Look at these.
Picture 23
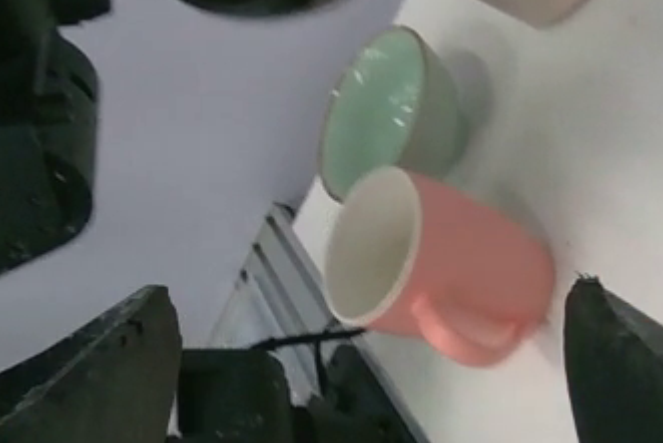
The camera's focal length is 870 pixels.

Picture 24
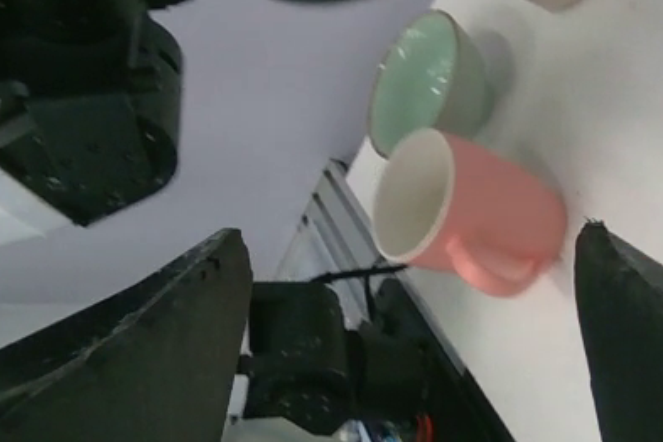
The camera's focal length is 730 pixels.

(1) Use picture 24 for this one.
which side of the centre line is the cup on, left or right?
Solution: right
